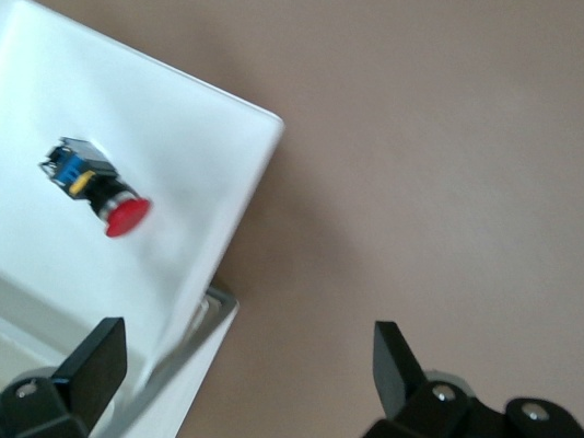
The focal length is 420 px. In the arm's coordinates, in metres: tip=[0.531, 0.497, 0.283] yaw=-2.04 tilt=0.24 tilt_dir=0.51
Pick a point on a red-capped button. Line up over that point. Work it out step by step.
Red-capped button: at (124, 218)
Where the gripper would land: (324, 237)
Offset right in the image ~ -0.127 m
Offset up in the image ~ 0.033 m
Image right, in the arm's axes = (cos(yaw), sin(yaw)) = (cos(-2.04), sin(-2.04)) = (-0.452, -0.892)
Image up, in the arm's axes = (-sin(yaw), cos(yaw)) = (0.892, -0.452)
Move = offset right * image right + offset up * image up = -0.127 * (-0.452, -0.892) + 0.033 * (0.892, -0.452) = (0.087, 0.098) m
New position = tip + move = (0.531, 0.497) + (0.087, 0.098) = (0.618, 0.595) m
Length of the move = sqrt(0.087**2 + 0.098**2) = 0.131 m
Already lined up (within 0.02 m)? 0.131 >= 0.02, so no
